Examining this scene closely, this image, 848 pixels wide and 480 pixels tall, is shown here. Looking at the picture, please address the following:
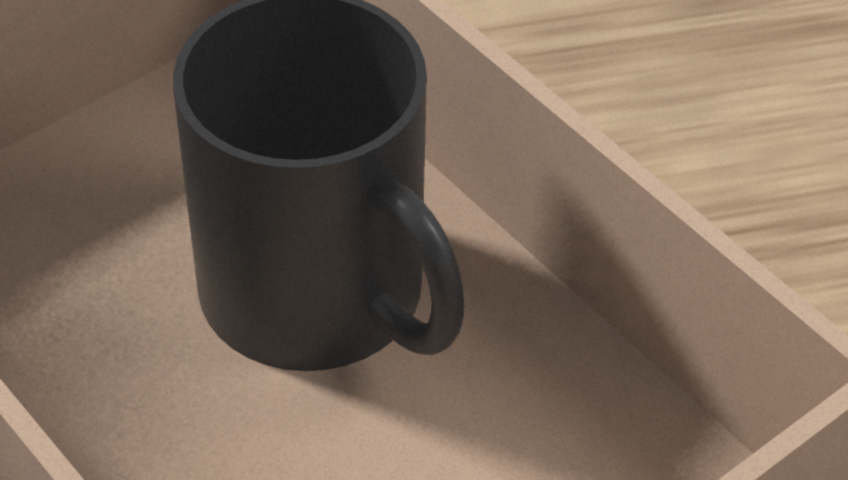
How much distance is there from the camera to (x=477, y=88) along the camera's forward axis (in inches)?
24.16

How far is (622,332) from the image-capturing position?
61.6cm

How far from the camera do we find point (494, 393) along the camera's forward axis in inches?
23.66

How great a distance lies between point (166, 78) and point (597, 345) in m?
0.196

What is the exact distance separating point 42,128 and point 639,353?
231 mm

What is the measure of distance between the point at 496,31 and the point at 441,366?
16.5cm

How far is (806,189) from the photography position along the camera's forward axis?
0.666 metres

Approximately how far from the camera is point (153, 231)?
25.34 inches

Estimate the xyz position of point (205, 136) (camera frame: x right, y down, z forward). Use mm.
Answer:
(-63, -30, 539)

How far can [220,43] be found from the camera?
0.579 metres

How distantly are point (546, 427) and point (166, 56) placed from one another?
0.212 metres

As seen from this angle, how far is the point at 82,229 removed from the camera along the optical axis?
2.112 feet

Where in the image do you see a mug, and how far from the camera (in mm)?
(320, 222), 551 mm

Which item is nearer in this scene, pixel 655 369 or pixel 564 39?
pixel 655 369

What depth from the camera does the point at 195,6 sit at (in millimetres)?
689

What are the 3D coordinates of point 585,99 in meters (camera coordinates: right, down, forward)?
(0.060, -0.052, 0.694)

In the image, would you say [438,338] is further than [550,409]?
No
